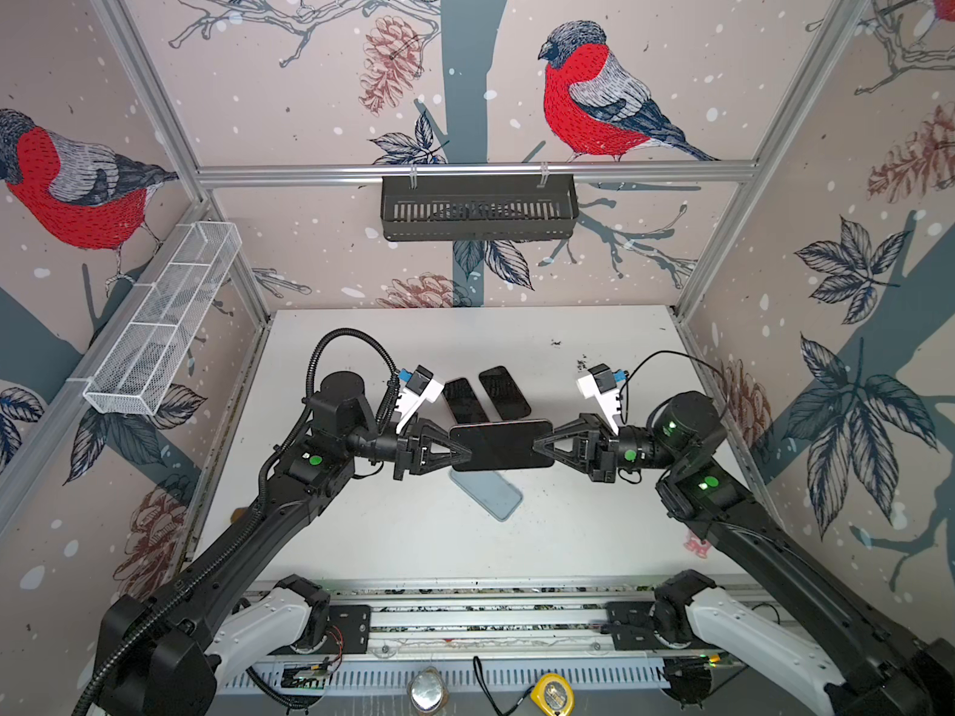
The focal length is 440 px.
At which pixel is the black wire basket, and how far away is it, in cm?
(485, 208), 107.9 cm
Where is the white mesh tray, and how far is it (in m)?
(139, 367), 0.726 m
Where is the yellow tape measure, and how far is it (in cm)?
(552, 694), 67.1 cm
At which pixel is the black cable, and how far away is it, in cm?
(479, 672), 70.7 cm
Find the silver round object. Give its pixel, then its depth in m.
(428, 690), 0.603 m
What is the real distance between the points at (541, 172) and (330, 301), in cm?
67.3
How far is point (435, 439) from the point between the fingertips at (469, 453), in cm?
5.8
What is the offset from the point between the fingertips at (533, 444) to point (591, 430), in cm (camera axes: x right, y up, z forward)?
7.1, 2.4, -2.9
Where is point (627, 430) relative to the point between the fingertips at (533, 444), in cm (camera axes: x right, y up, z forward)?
12.6, 2.2, -1.5
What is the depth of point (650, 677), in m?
0.708
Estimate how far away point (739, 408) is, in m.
1.039
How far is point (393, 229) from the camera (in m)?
0.925
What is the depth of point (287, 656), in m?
0.726
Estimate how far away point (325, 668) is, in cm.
72.3
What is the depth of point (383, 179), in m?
0.921
